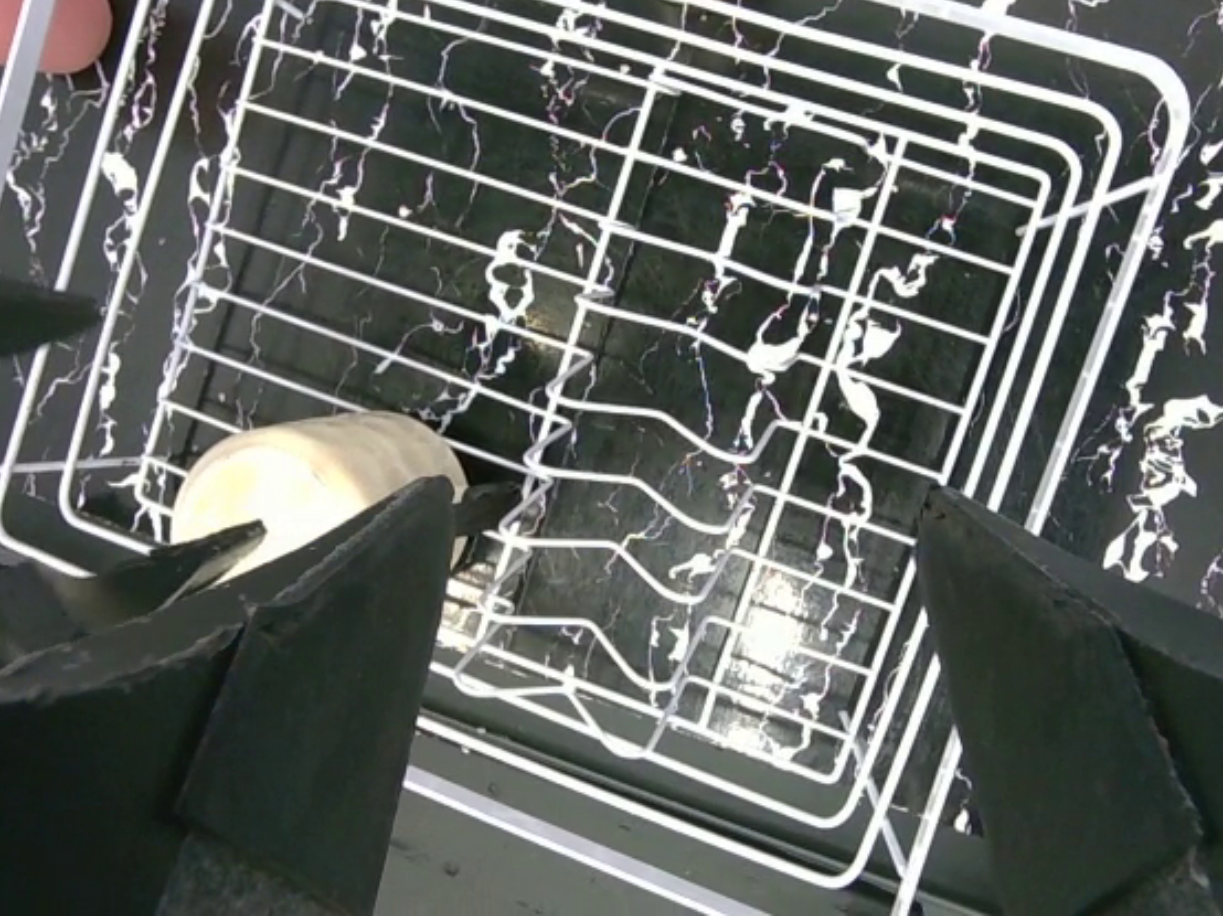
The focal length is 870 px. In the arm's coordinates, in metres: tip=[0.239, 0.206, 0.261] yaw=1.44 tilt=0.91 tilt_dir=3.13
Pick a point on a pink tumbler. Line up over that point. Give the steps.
Pink tumbler: pixel (78, 23)
Where the gripper would land: (771, 456)
Error right in the image: about -0.331 m
Error up in the image: about 0.214 m
Image right, in the arm's axes = (cos(yaw), sin(yaw)) = (cos(1.44), sin(1.44)) = (0.130, 0.991)
Image up, in the arm's axes = (-sin(yaw), cos(yaw)) = (-0.991, 0.130)
Move = error right * image right + error up * image up = -0.331 * (0.130, 0.991) + 0.214 * (-0.991, 0.130) = (-0.255, -0.300) m
Goal = tip + move = (0.239, 0.206) + (-0.255, -0.300) = (-0.016, -0.094) m
Distance to move = sqrt((-0.255)^2 + (-0.300)^2) = 0.394 m
Lined up already (within 0.02 m)? 0.394 >= 0.02, so no
